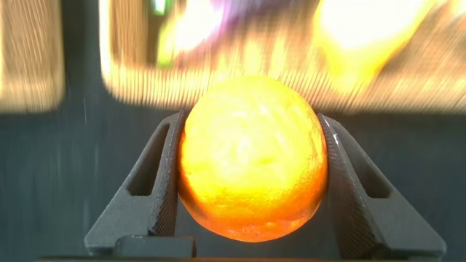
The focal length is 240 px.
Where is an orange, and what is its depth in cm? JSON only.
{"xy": [253, 153], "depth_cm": 9.0}
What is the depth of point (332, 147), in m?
0.108
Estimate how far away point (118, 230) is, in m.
0.072
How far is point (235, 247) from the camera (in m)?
0.252
